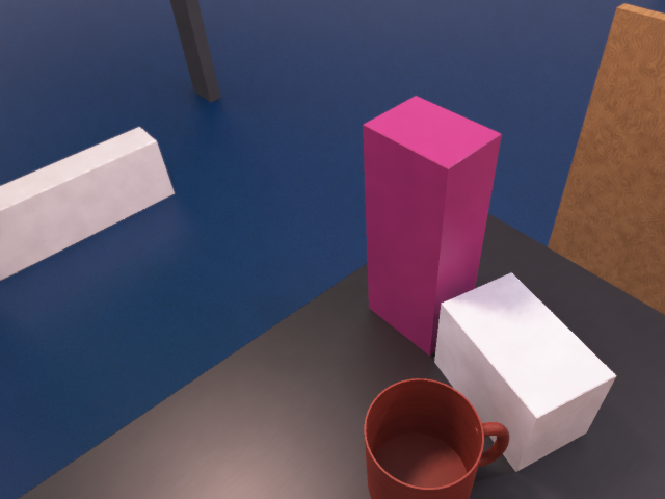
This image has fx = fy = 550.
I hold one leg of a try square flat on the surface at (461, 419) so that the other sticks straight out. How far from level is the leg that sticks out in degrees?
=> around 0 deg
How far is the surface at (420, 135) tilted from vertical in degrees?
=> around 90 deg
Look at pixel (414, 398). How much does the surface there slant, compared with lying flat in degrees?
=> around 90 deg
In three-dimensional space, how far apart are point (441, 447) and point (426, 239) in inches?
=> around 7 inches
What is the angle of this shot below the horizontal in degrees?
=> around 44 deg
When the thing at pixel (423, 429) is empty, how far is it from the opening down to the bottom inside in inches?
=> around 3 inches
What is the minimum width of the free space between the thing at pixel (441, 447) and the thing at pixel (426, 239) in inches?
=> around 3 inches
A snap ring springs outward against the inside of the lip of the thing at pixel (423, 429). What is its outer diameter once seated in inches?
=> around 3 inches
